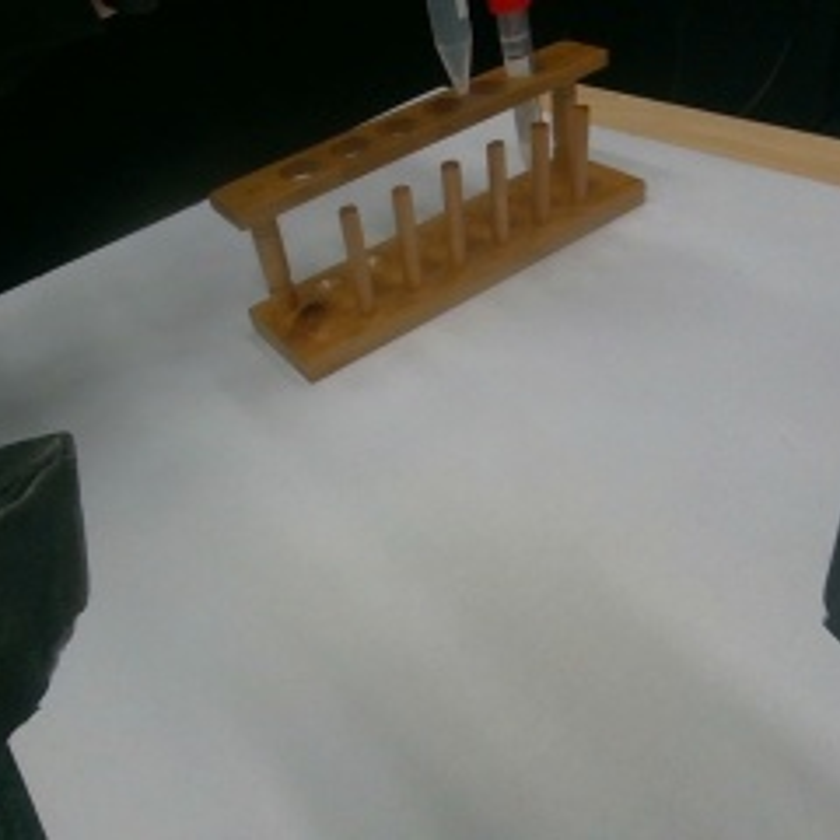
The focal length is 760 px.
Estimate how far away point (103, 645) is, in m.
0.288
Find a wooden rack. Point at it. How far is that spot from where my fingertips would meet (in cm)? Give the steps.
Where the fingertips would meet: pixel (437, 463), depth ≈ 11.2 cm
Wooden rack: pixel (330, 316), depth ≈ 40.2 cm
Forward = object depth − fingertip depth = 40.2 − 11.2 = 29.0 cm
Right of the fingertips ≈ -3.3 cm
Down from the fingertips ≈ -6.1 cm
Straight-line distance = √(forward² + right² + down²) = √(29.0² + (-3.3)² + (-6.1)²) = 29.8 cm
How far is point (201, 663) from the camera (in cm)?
27.6
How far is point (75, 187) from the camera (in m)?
1.059
